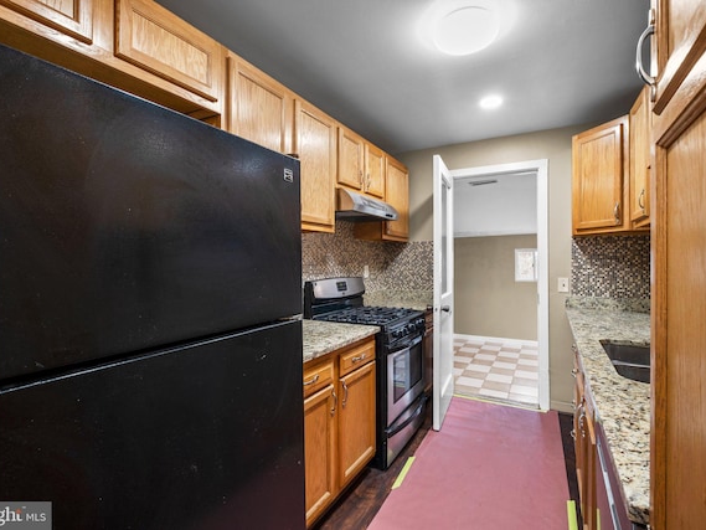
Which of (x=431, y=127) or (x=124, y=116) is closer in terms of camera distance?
(x=124, y=116)

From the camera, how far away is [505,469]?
209cm

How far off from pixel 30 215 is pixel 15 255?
0.06 m

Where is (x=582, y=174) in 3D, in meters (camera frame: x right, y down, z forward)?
(1.62, -0.64, 2.40)

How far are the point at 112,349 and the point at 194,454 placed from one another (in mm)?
311

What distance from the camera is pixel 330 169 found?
2.24m

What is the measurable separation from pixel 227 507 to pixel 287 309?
502 millimetres

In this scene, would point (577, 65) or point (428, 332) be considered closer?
point (577, 65)

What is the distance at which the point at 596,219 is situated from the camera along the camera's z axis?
2.32 metres

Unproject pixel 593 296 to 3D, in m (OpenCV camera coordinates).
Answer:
(1.90, 0.24, 2.68)

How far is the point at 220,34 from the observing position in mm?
1686

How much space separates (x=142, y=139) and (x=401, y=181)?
9.09ft

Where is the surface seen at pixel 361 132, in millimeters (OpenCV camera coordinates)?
(80, -1151, 2999)

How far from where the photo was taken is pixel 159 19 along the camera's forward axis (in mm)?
1269

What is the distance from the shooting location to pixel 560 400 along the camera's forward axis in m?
2.87

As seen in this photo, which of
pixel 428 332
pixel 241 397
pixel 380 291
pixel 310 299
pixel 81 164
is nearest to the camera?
pixel 81 164

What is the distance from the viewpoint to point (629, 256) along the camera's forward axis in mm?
2547

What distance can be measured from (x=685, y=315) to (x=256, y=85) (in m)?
1.79

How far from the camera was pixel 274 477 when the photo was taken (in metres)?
0.98

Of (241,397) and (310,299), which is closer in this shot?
(241,397)

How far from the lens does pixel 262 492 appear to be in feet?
3.09

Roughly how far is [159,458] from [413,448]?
2.04 meters

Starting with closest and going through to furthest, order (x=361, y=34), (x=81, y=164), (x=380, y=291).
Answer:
(x=81, y=164) < (x=361, y=34) < (x=380, y=291)
